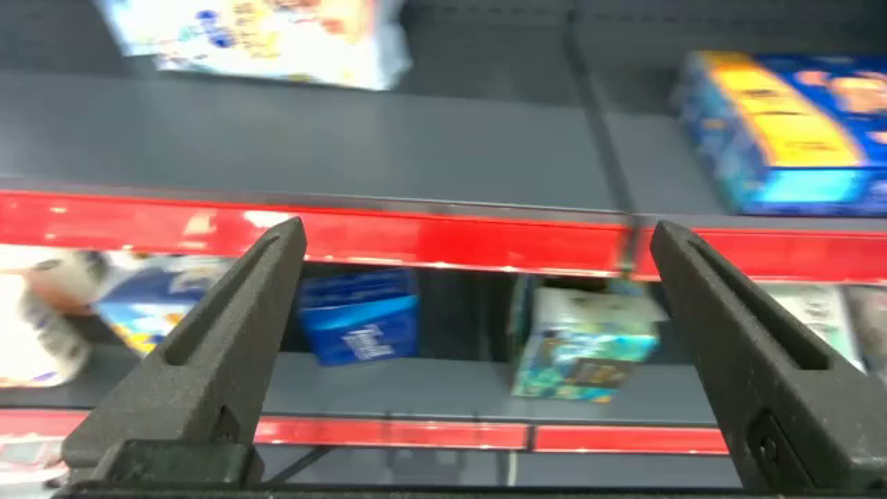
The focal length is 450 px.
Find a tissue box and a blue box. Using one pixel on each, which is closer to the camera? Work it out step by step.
Tissue box: at (783, 119), depth ≈ 31.2 cm
Blue box: at (355, 307), depth ≈ 57.2 cm
Compare the depths: 31.2 < 57.2
Closer: tissue box
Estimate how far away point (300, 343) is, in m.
0.691
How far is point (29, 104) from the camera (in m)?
0.371
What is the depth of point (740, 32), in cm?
50.6
